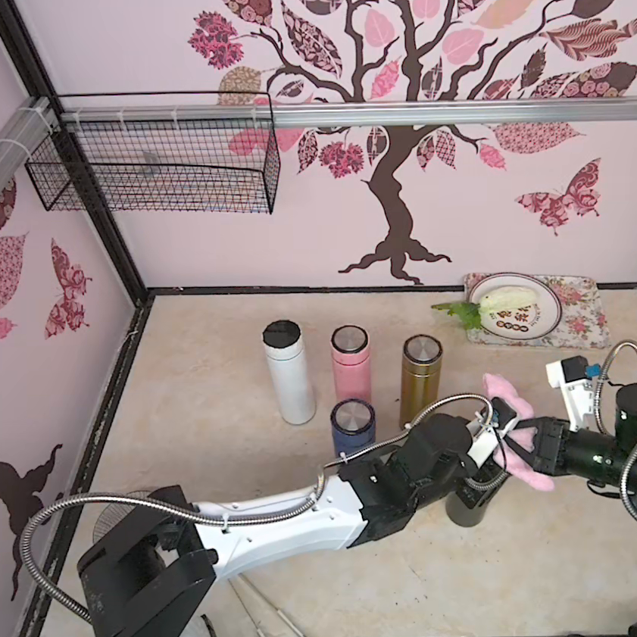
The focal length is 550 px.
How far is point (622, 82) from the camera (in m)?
0.937
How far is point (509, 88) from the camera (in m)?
0.942
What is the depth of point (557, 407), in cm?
104.4
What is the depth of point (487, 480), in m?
0.649
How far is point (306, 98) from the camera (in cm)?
94.2
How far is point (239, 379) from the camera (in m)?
1.086
